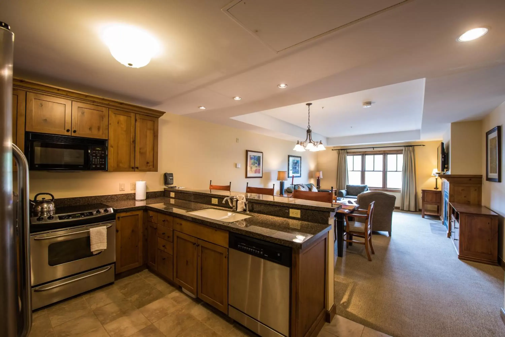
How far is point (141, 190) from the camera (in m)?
3.297
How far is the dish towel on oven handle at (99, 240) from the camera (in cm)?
237.5
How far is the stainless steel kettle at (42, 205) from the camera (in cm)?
236.1
